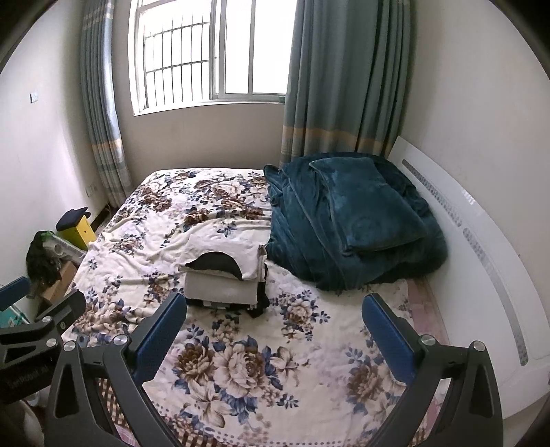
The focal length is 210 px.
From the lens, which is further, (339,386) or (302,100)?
(302,100)

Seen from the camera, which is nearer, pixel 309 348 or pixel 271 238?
pixel 309 348

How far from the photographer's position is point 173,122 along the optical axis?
4.790 feet

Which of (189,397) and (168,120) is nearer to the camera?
(189,397)

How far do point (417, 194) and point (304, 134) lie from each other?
0.87 metres

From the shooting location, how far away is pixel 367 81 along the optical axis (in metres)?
1.08

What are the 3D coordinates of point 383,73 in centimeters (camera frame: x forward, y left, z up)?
(101.7, -76.4, 108.4)

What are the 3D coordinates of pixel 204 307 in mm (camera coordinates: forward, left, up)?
(723, 248, -279)

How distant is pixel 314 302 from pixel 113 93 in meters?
2.23

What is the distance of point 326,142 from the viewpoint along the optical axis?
1423 mm

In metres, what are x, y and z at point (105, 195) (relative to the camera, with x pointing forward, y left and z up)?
(1.635, 1.676, 0.365)

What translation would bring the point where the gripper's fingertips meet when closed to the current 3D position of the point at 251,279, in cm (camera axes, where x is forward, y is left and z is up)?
(58.8, 7.3, -12.5)

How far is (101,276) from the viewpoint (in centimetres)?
73.2

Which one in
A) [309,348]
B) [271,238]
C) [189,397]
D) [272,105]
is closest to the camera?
[189,397]

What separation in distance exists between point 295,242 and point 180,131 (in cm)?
137.0

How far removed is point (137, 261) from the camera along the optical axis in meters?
0.83

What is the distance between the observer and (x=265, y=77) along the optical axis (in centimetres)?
137.4

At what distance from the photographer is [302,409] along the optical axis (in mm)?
483

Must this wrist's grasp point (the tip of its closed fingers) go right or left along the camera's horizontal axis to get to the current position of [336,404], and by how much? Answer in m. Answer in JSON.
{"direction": "right", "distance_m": 0.202}

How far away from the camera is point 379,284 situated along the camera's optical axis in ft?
2.86

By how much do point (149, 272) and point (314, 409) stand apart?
819 mm

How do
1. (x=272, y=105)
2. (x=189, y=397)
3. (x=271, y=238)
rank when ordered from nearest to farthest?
(x=189, y=397)
(x=271, y=238)
(x=272, y=105)

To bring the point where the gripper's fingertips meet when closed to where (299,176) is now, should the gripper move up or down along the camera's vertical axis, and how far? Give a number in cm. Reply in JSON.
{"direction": "up", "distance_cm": 34.1}

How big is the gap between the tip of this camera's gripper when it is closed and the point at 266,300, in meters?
0.69

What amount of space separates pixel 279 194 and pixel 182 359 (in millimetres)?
926

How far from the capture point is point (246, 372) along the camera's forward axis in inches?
22.40

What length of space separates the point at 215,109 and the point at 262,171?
2.110 feet
